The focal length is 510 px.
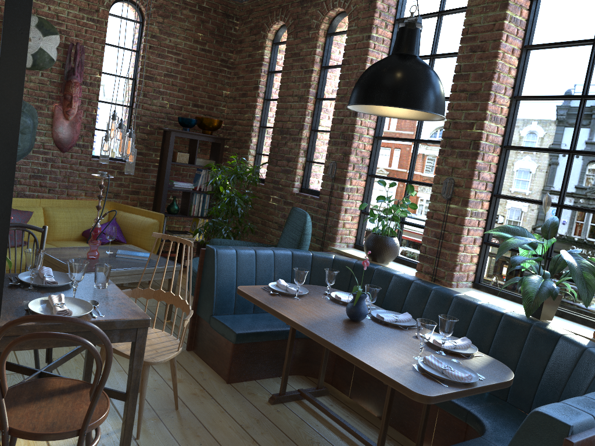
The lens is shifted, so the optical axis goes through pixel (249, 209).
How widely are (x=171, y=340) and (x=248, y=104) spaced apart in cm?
368

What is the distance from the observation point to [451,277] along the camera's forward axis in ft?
11.6

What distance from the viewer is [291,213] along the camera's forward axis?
15.8ft

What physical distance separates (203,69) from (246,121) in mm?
848

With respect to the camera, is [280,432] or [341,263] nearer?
[280,432]

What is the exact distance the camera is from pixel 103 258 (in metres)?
4.20

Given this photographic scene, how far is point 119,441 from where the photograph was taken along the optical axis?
102 inches

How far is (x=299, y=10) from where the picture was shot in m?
5.22

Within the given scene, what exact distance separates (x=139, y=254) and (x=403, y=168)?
7.77 ft

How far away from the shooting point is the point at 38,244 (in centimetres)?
308

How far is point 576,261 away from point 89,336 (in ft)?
8.42

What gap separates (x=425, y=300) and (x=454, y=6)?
2.31 metres

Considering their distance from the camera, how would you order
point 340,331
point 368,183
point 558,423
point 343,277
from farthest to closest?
point 368,183 > point 343,277 > point 340,331 > point 558,423

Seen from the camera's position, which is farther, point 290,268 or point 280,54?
point 280,54

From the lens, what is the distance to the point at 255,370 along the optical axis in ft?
11.5

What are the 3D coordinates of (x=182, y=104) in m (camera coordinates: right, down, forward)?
(-0.78, -1.24, 6.05)

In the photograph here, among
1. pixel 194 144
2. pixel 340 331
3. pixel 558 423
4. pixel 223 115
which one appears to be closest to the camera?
pixel 558 423

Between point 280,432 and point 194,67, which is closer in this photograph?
point 280,432

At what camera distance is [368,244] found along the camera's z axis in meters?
4.13

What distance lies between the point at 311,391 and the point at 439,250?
1.34 meters

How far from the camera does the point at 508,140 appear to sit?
3571mm

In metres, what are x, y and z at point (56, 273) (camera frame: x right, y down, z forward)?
(-1.03, 0.34, 2.74)

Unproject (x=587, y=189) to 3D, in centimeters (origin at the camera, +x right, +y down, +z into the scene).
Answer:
(207, -12, 313)
